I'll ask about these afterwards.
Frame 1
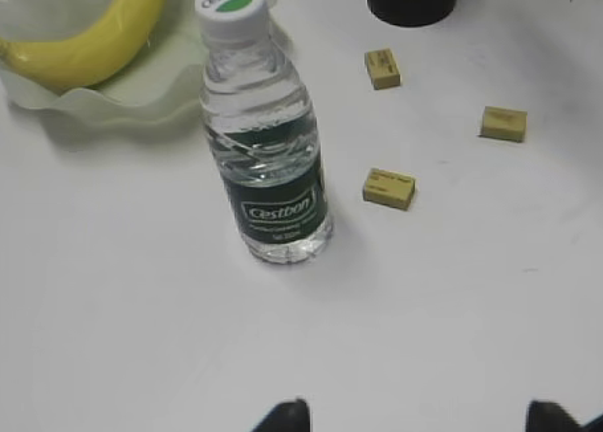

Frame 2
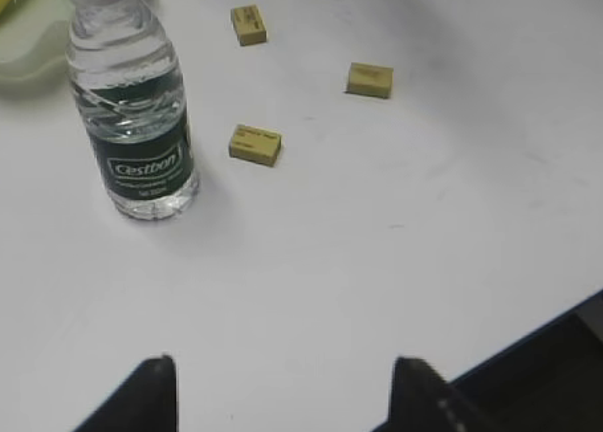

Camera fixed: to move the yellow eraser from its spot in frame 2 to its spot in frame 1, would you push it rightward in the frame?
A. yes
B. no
A.
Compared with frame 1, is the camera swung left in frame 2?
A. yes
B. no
B.
